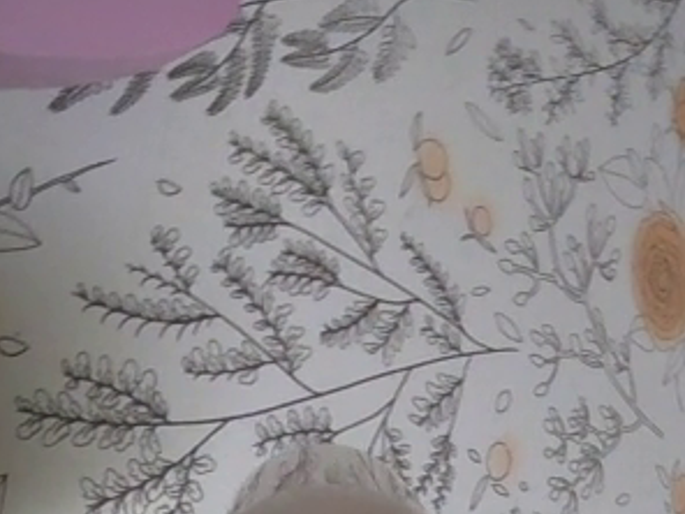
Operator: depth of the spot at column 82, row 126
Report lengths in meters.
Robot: Approximately 0.139 meters.
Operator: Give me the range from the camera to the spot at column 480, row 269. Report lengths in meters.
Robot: The spot at column 480, row 269 sits about 0.206 meters away.
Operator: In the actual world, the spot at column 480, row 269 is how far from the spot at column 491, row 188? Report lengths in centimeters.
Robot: It comes to 2.0 centimeters.
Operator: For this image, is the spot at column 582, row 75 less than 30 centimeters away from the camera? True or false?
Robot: True
